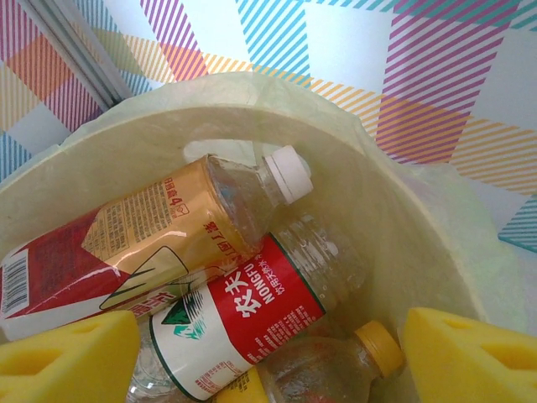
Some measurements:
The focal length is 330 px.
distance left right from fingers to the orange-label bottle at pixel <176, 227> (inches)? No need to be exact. Roughly 2 in left for the orange-label bottle at pixel <176, 227>.
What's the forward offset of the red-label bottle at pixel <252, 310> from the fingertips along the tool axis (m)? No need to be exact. About 0.07 m, forward only.
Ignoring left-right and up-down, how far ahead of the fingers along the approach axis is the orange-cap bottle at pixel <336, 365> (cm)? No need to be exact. Around 6 cm to go.
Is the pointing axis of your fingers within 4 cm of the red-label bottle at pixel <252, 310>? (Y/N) N
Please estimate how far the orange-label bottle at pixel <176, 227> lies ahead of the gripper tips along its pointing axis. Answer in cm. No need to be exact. Around 7 cm forward.
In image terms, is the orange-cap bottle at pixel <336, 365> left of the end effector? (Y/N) N
